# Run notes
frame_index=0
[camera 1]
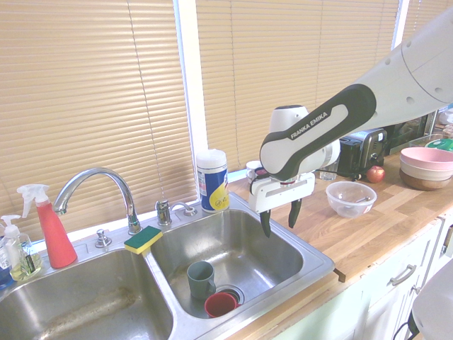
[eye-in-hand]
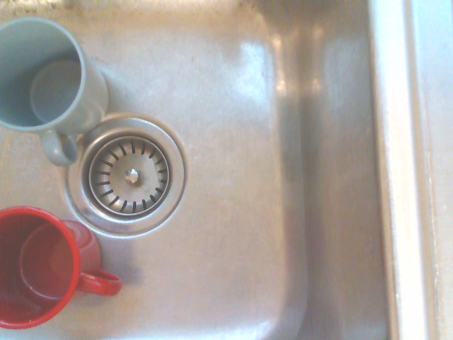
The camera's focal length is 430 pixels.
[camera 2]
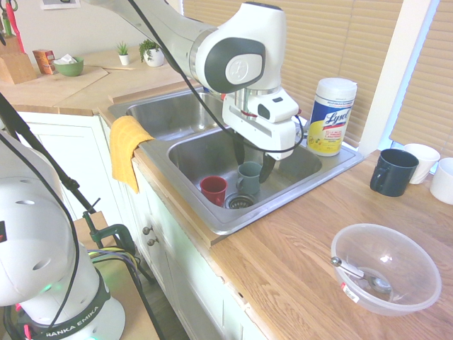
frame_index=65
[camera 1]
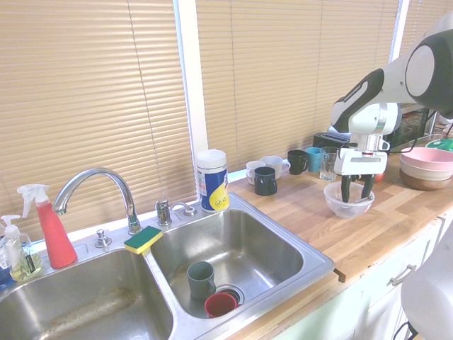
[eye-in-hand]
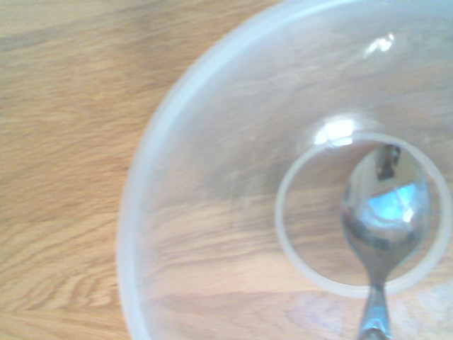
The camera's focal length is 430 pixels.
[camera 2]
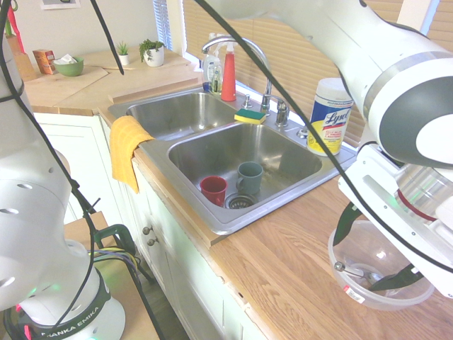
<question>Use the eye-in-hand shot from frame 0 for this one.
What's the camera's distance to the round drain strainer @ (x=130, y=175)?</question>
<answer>41.1 centimeters</answer>
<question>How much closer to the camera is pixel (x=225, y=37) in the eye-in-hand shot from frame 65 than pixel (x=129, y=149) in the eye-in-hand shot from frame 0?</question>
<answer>21.0 centimeters</answer>
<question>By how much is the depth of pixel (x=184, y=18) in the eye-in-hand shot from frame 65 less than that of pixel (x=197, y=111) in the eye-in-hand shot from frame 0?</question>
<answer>20.5 centimeters</answer>
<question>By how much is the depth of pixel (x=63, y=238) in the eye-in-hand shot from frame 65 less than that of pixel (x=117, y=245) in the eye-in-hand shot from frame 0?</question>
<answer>17.5 centimeters</answer>
